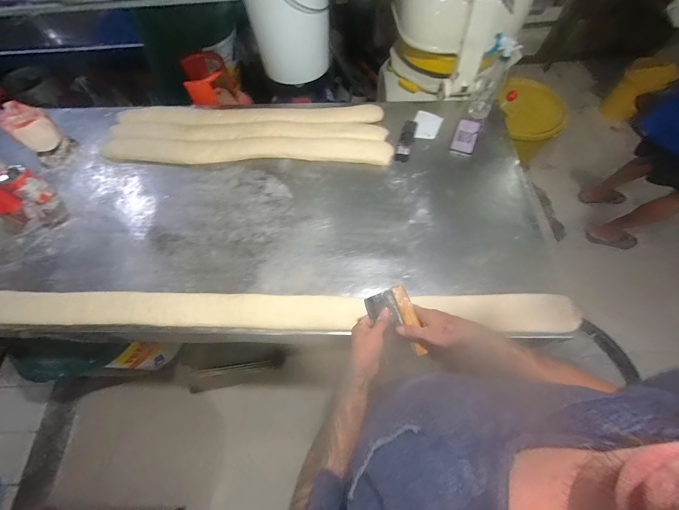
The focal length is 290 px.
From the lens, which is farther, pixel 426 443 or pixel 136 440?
pixel 136 440

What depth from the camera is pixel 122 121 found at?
3.316 ft

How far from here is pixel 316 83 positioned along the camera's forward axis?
1.270 metres

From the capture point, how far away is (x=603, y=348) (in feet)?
2.968

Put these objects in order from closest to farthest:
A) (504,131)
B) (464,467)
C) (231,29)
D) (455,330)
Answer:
(464,467) → (455,330) → (504,131) → (231,29)

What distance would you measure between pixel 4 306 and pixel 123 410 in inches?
34.07

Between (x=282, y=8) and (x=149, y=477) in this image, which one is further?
(x=149, y=477)

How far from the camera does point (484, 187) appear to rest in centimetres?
92.9

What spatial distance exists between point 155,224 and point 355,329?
27.27 inches

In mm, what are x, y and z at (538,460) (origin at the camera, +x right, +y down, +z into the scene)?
(152, 156, 217)

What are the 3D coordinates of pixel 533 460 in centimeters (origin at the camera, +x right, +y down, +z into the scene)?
(14.8, 15.7, 21.8)

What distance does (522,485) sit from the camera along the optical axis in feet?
0.660

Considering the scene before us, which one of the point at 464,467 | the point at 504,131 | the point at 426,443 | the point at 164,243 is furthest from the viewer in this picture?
the point at 504,131

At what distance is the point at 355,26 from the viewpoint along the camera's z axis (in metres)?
1.661

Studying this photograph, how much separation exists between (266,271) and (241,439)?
1.001 m

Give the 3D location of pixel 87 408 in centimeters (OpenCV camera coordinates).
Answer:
(-119.3, 72.3, 134.8)

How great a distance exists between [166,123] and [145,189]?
0.845 feet

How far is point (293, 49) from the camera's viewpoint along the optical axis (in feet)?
3.555

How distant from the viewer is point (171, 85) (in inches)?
54.72

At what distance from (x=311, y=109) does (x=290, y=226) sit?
51.9cm

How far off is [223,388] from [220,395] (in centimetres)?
3.5

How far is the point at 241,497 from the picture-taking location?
125.8 cm
